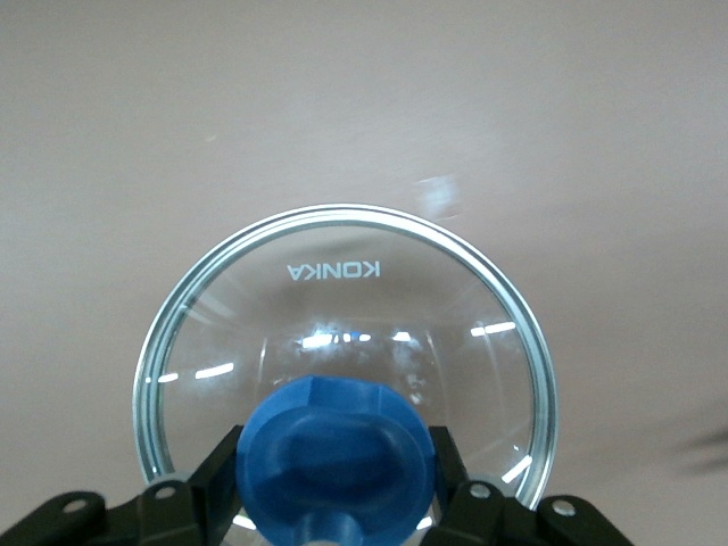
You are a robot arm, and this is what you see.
The distance from the camera to the surface at column 43, row 112 comes out to 30.6 centimetres.
Measured point to point, the surface at column 538, row 489 and the surface at column 677, row 179 are 25.4 centimetres apart.
Depth-wise, of the surface at column 677, row 179 and the surface at column 211, row 357, the nearer is the surface at column 211, row 357.
The camera sees the surface at column 15, row 336 at a depth of 32.7 centimetres.
The difference in camera distance, the surface at column 666, row 84 minus the surface at column 538, row 489, is 12.2 centimetres.
The depth at the surface at column 36, row 455 is 34.0 centimetres.
